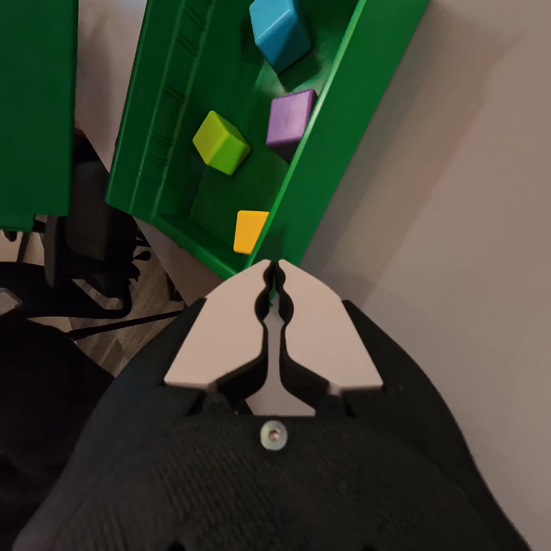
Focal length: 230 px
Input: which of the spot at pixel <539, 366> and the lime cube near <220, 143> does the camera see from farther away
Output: the lime cube near <220, 143>
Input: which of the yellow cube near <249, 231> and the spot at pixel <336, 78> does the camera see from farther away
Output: the yellow cube near <249, 231>
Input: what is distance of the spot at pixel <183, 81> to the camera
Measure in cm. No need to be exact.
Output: 25 cm
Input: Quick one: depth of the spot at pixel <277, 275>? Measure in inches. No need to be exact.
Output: 5 in
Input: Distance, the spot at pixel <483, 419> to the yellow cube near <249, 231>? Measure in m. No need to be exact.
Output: 0.24 m
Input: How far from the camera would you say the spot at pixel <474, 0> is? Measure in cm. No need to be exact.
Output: 17 cm
